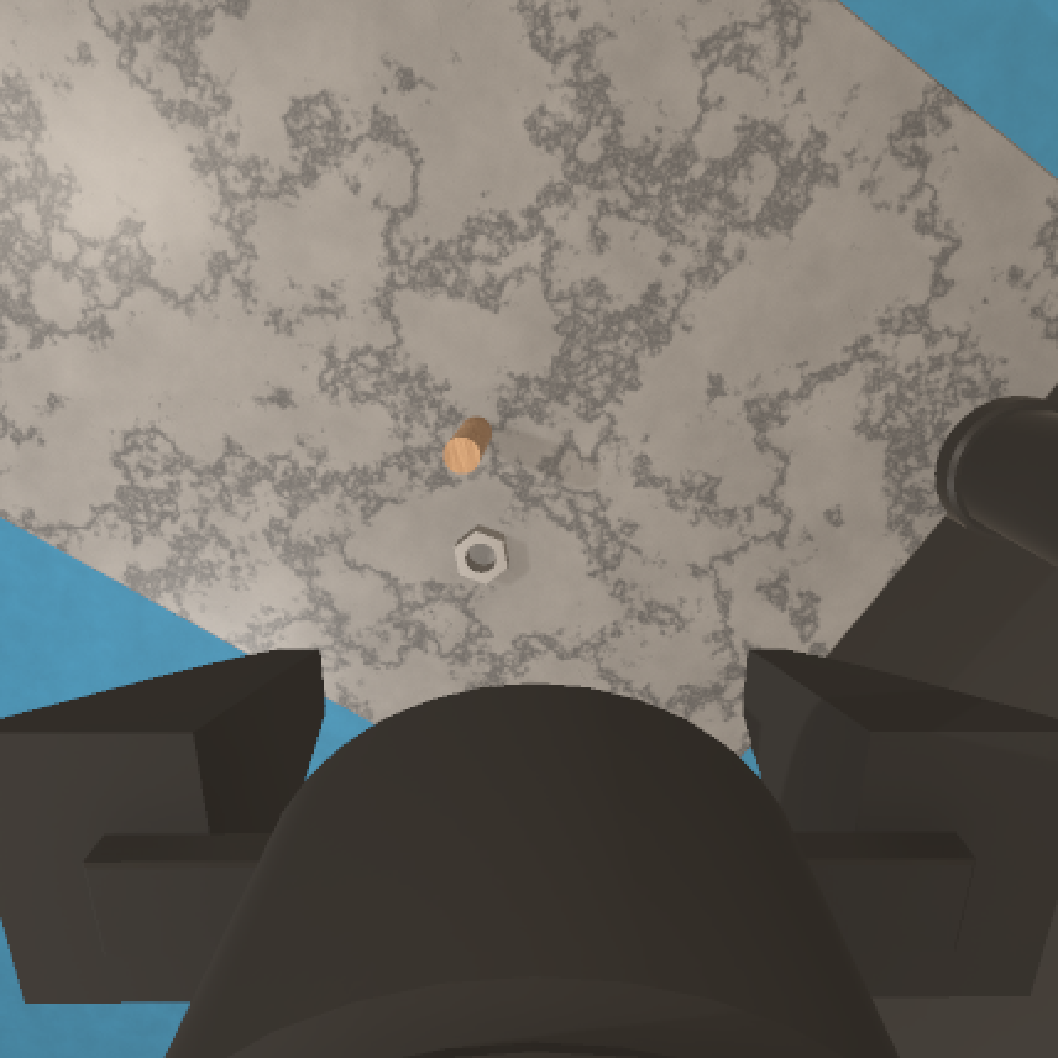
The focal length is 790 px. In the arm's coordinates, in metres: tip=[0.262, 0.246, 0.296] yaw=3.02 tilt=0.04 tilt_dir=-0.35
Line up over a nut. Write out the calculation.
Nut: pixel (470, 564)
Spot straight below the gripper: (556, 410)
Error right in the image ≈ -0.055 m
Error up in the image ≈ -0.101 m
Image right, in the arm's axes = (cos(yaw), sin(yaw)) = (cos(3.02), sin(3.02)) = (-0.993, 0.121)
Image up, in the arm's axes = (-sin(yaw), cos(yaw)) = (-0.121, -0.993)
Move = error right × image right + error up × image up = -0.055 × (-0.993, 0.121) + (-0.101) × (-0.121, -0.993) = (0.067, 0.094) m
Target = tip + move = (0.262, 0.246) + (0.067, 0.094) = (0.329, 0.340) m
Distance to move = √(0.067² + 0.094²) = 0.115 m
Lined up to begin with (within 0.02 m)? 0.115 ≥ 0.02, so no
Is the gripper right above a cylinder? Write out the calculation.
Cylinder: pixel (468, 446)
Spot straight below the gripper: (556, 410)
Error right in the image ≈ -0.047 m
Error up in the image ≈ -0.010 m
Image right, in the arm's axes = (cos(yaw), sin(yaw)) = (cos(3.02), sin(3.02)) = (-0.993, 0.121)
Image up, in the arm's axes = (-sin(yaw), cos(yaw)) = (-0.121, -0.993)
Move = error right × image right + error up × image up = -0.047 × (-0.993, 0.121) + (-0.010) × (-0.121, -0.993) = (0.048, 0.004) m
Target = tip + move = (0.262, 0.246) + (0.048, 0.004) = (0.310, 0.250) m
Distance to move = √(0.048² + 0.004²) = 0.048 m
Lined up (within 0.02 m)? 0.048 ≥ 0.02, so no
